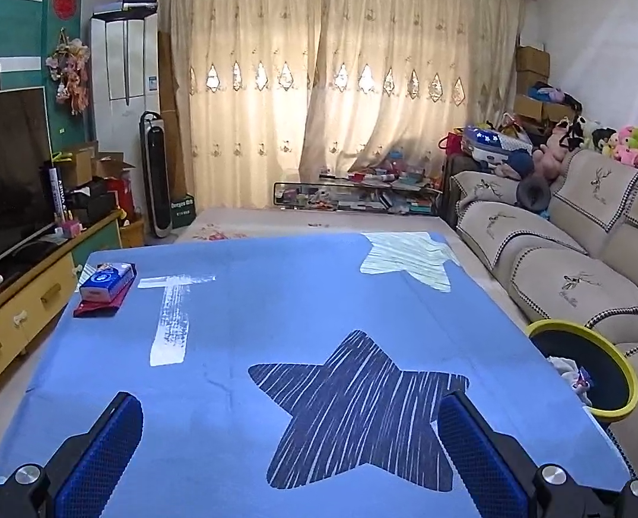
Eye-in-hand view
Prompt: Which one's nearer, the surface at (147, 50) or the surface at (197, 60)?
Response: the surface at (147, 50)

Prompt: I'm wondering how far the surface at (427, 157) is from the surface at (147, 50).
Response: 7.6 ft

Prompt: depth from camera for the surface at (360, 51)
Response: 8.4 ft

